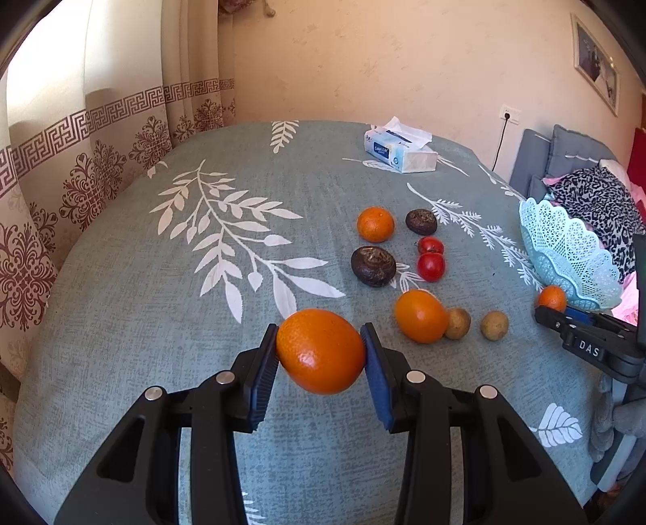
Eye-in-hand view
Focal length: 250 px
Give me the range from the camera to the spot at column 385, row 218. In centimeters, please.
25.3 cm.
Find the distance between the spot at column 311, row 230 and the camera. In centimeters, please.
27.7 cm.
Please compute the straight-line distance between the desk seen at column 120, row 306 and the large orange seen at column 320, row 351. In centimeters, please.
20.6 cm.
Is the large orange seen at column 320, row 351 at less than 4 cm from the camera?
No.
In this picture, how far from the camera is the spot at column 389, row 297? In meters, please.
0.214 m.
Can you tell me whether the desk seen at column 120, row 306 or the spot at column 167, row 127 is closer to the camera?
The desk seen at column 120, row 306.
